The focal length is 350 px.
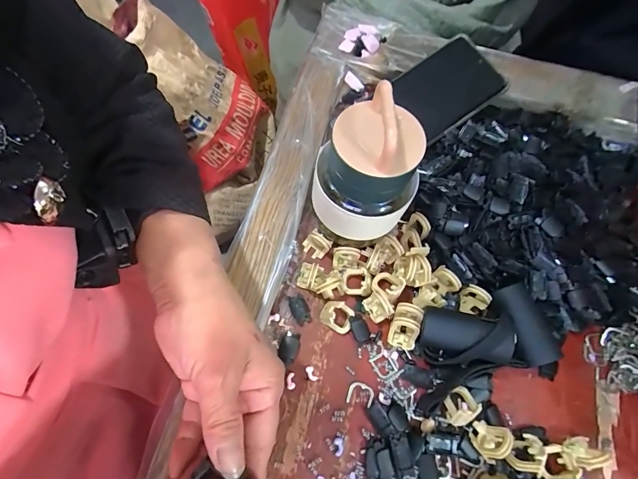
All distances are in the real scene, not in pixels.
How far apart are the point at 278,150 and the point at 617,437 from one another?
1.171 ft

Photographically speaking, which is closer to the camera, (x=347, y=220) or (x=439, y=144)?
(x=347, y=220)

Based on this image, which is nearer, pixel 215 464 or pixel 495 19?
pixel 215 464

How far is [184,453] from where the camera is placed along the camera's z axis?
0.20 m

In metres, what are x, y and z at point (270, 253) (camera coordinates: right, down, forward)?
(-0.040, 0.011, 0.286)

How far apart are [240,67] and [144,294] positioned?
71.5 cm

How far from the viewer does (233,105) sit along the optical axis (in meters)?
0.76

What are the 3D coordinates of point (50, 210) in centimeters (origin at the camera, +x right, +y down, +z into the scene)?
(-11.5, -1.2, 14.8)

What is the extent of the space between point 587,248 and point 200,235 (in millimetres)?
306

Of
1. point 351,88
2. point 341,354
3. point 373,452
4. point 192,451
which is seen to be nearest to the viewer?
point 192,451

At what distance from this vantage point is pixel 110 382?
0.26 m

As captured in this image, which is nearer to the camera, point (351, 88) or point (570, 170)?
point (570, 170)

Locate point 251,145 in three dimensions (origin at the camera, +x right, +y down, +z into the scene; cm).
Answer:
(-15.7, -21.6, 79.7)

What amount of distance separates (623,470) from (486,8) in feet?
1.53

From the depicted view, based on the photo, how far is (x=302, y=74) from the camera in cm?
37.1

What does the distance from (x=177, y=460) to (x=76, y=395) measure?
0.315 ft

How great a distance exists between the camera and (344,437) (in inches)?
9.81

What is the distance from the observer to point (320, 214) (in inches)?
10.91

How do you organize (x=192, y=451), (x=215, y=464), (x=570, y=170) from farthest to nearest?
1. (x=570, y=170)
2. (x=192, y=451)
3. (x=215, y=464)

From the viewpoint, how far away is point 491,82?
0.33 meters

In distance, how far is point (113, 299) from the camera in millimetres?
281

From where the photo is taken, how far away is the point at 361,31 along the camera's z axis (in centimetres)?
38.6

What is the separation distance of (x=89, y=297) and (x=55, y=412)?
0.08 m
